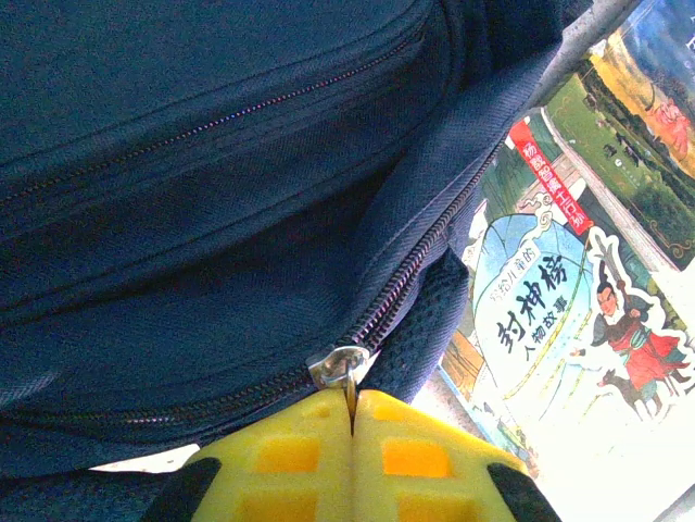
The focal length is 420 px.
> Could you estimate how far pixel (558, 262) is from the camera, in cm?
27.5
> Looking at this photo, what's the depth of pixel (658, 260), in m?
0.286
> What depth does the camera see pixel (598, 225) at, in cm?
27.6
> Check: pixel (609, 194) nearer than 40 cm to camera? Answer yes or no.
Yes.
